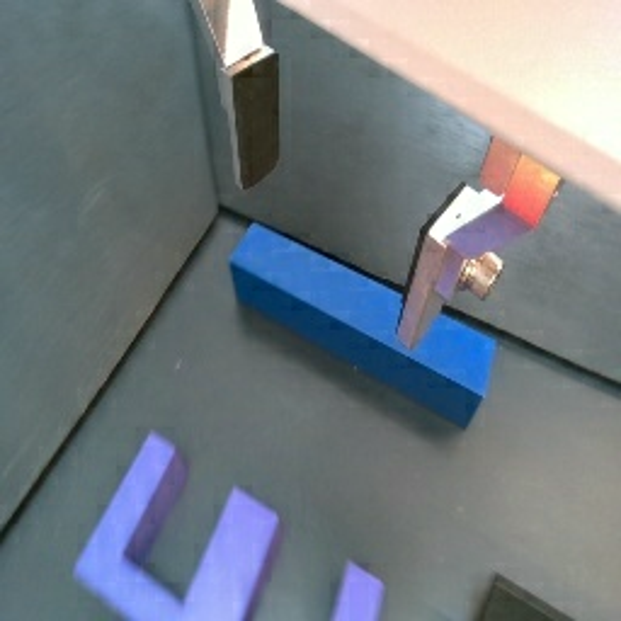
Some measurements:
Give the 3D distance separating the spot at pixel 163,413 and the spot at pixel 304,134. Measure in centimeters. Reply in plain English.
Approximately 21.5cm.
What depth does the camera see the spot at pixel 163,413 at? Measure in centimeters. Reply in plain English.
About 28.2cm.
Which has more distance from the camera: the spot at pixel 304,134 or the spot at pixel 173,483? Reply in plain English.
It would be the spot at pixel 304,134.
